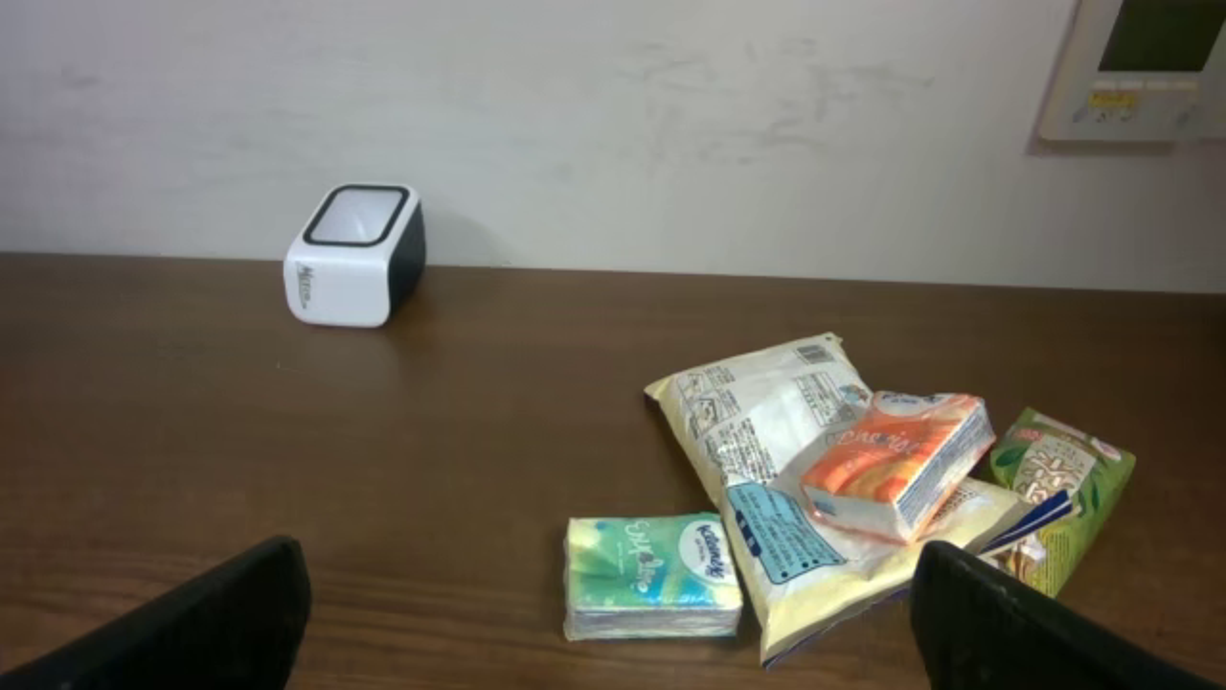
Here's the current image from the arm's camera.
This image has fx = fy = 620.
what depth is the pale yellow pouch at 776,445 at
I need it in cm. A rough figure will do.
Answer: 32 cm
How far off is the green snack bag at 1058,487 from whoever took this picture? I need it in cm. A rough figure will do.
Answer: 28 cm
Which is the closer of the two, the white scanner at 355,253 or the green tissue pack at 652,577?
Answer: the green tissue pack
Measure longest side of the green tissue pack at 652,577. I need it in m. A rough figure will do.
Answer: 0.07 m
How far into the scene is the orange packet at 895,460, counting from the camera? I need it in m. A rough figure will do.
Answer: 0.26 m
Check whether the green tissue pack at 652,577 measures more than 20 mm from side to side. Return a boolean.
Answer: true
